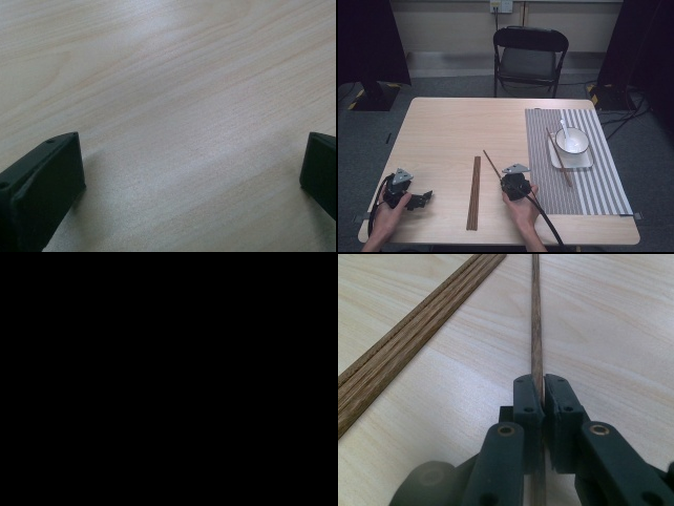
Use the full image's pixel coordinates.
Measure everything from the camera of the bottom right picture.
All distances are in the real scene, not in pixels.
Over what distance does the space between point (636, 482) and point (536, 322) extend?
109mm

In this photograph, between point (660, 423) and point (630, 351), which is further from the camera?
point (630, 351)

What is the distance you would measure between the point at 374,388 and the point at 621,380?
13.1 centimetres

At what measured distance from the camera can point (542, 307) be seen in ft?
0.480

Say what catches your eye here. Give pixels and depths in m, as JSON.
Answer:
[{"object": "chopstick", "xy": [536, 317], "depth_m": 0.142}]

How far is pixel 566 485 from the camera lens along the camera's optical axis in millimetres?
82

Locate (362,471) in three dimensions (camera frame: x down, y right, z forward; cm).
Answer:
(4.3, -6.6, 10.9)

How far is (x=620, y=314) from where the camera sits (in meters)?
0.137

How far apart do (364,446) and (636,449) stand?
129 millimetres

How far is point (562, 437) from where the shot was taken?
7.4cm

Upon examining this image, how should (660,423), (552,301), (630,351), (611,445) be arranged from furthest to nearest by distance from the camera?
(552,301), (630,351), (660,423), (611,445)

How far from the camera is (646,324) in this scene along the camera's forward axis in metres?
0.131

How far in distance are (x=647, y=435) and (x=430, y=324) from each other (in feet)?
0.439

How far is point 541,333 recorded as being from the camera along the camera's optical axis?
5.37 inches

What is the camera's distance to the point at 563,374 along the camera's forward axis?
12.1 centimetres

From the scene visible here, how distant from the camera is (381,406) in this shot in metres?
0.124

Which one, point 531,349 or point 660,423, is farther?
point 531,349

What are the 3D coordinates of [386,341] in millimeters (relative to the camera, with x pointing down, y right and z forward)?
(-23, -71, 140)
